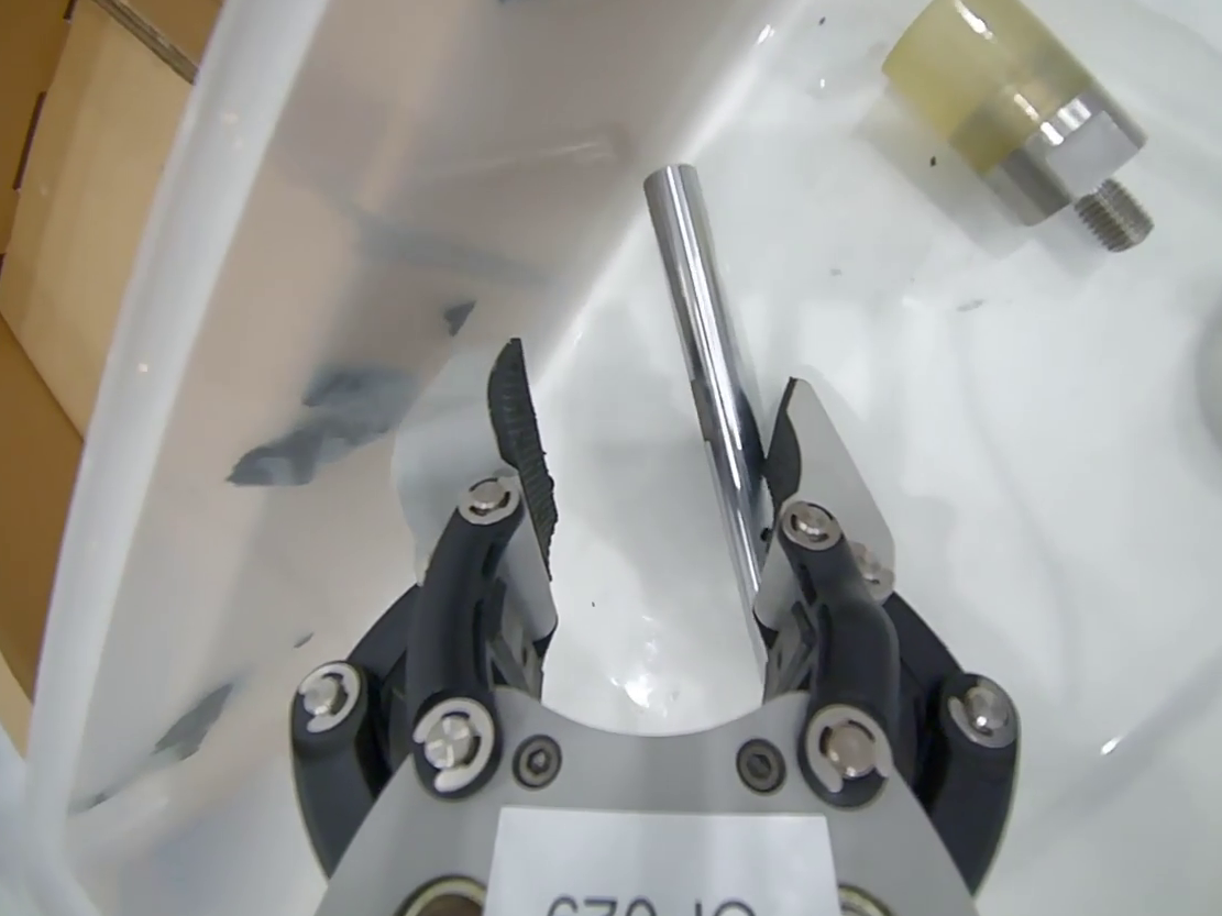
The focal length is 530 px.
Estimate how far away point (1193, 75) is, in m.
0.099
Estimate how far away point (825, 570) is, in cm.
8.1
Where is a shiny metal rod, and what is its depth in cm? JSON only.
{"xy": [700, 335], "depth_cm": 12.9}
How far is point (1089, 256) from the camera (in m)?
0.109
